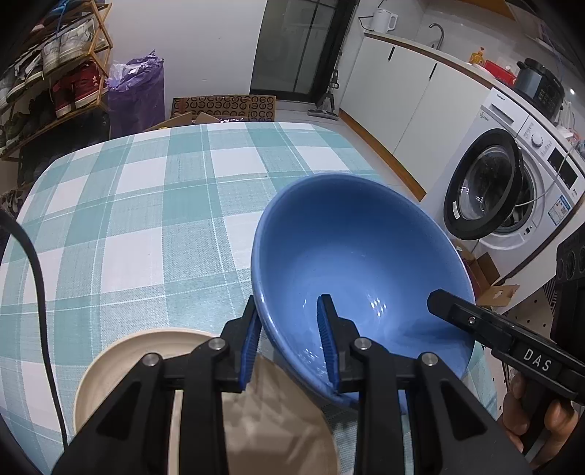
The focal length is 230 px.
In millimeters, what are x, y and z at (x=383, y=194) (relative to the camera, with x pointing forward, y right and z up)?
(180, 80, 41)

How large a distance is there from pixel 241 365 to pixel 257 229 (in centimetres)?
6.9

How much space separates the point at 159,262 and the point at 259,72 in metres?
1.720

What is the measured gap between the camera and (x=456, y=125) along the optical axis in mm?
813

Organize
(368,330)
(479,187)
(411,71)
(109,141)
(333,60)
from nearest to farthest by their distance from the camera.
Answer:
(368,330) < (109,141) < (479,187) < (411,71) < (333,60)

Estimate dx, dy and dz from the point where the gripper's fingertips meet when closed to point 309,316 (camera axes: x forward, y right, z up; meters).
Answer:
(0.034, 0.014, -0.022)

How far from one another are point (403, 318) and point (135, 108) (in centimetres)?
85.2

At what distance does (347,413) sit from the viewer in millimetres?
151

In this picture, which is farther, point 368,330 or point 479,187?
point 479,187

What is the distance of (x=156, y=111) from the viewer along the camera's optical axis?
65.1cm

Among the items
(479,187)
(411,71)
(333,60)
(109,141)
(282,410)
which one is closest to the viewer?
(282,410)

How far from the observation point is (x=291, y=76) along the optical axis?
1425 mm

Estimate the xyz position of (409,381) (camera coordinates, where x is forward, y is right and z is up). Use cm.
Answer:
(6.4, 4.5, -5.3)

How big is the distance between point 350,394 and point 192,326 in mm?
149

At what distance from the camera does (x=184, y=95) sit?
777 mm

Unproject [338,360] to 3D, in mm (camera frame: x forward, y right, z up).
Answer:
(74, 18, -44)

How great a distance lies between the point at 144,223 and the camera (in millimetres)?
222

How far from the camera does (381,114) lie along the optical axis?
131.1cm

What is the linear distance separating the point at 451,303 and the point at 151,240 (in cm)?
28.3

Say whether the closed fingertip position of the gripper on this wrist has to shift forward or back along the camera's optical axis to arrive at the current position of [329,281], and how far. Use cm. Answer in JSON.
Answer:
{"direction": "forward", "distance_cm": 5.7}

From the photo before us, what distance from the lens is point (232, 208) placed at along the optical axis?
0.264 m

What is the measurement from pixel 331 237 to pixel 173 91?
1034 millimetres

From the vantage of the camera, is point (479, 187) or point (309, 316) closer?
point (309, 316)

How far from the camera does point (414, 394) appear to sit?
0.061 metres

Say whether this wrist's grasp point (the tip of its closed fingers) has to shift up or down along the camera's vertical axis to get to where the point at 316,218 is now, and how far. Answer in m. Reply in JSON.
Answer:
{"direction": "up", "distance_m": 0.054}

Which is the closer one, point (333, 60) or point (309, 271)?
point (309, 271)

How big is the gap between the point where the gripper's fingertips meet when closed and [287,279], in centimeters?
3.4
